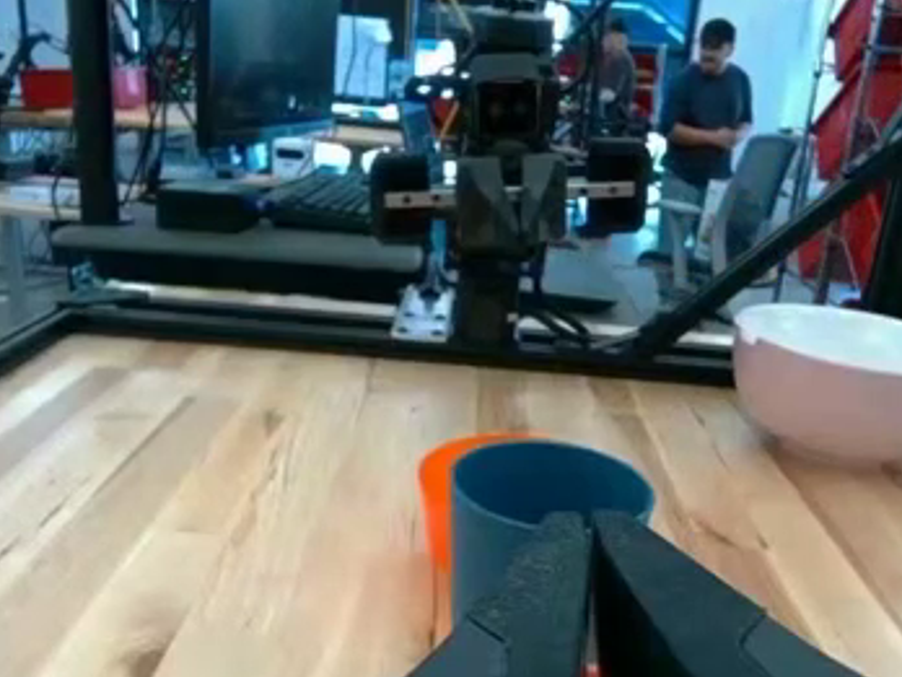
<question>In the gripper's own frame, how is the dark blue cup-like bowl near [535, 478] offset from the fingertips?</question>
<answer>left 0.2 cm; down 9.6 cm; forward 23.1 cm</answer>
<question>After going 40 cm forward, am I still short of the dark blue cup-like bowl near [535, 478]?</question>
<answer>no</answer>
